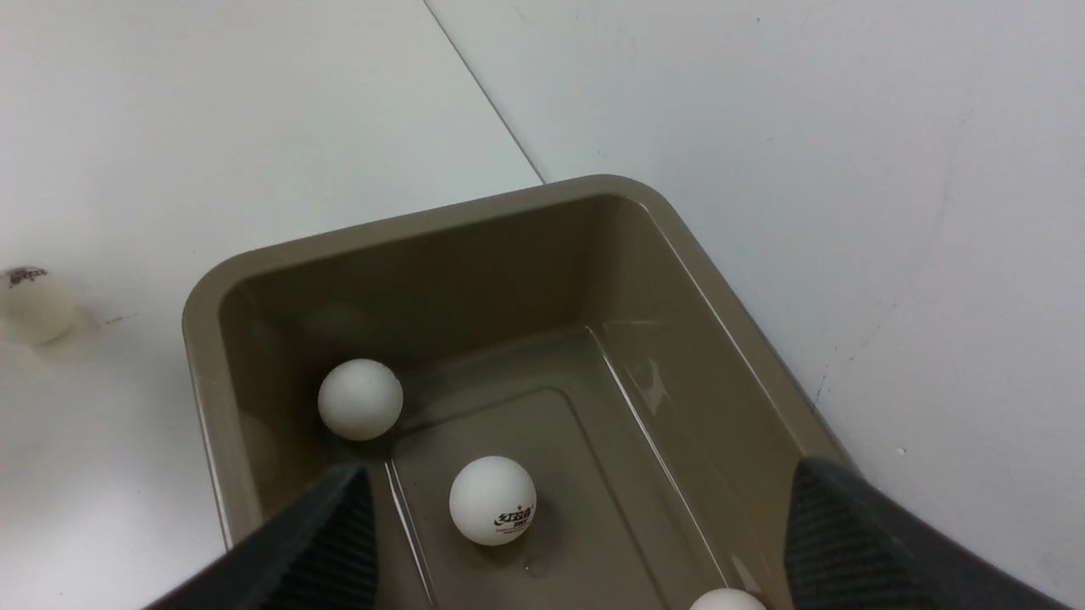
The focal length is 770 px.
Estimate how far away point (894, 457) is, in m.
0.31
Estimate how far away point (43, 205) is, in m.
0.45
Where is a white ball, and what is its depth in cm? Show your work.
Position in the image: (492, 496)
Endpoints: (492, 456), (492, 545)
Size in the image = 545 - 456 = 89 px
Real size: about 3.8 cm
Distance from the camera = focal length * real size / size in the image = 770 * 3.8 / 89 = 32.9 cm
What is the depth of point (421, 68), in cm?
55.7
